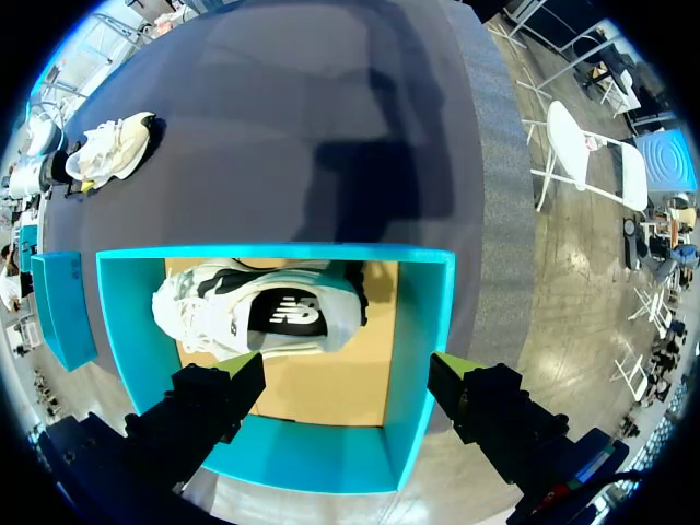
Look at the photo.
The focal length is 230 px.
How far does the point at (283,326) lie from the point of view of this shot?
0.241 m.

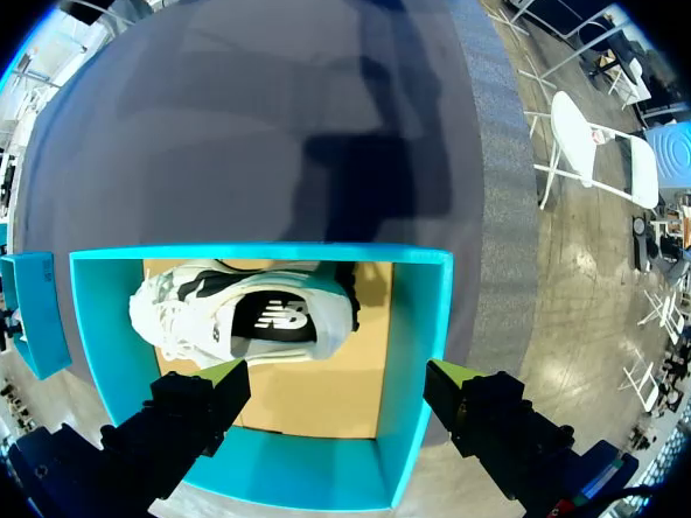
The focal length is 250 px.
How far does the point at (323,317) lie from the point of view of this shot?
0.171 m.

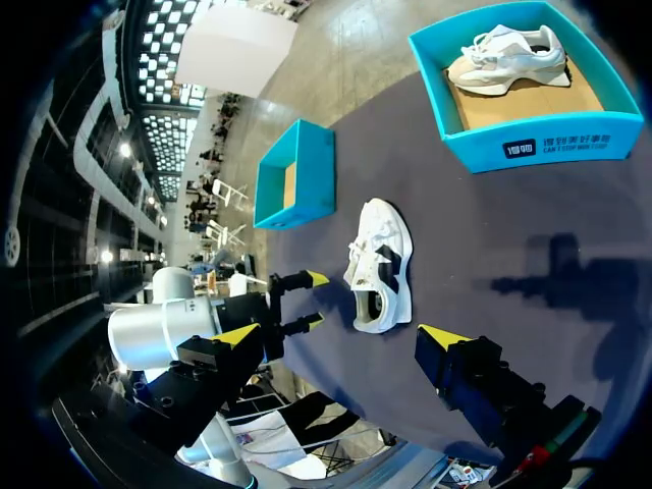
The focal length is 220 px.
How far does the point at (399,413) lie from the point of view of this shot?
0.421 m.

